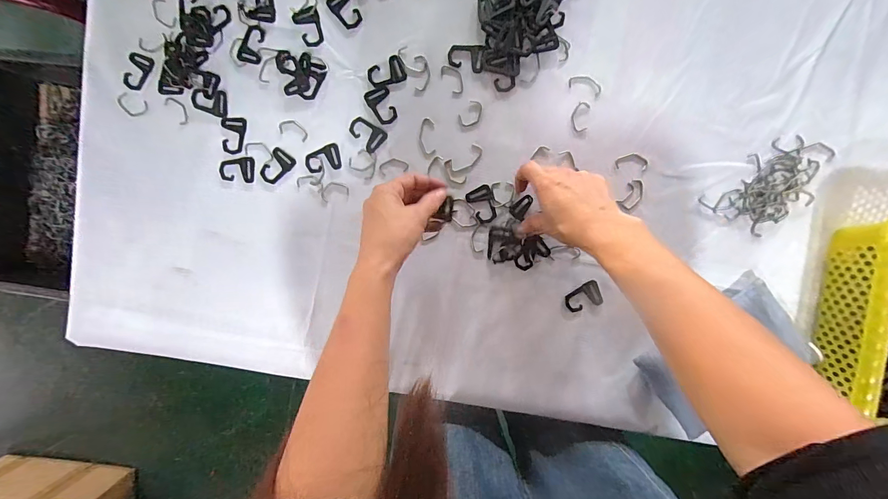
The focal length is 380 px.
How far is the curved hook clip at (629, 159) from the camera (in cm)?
43.2
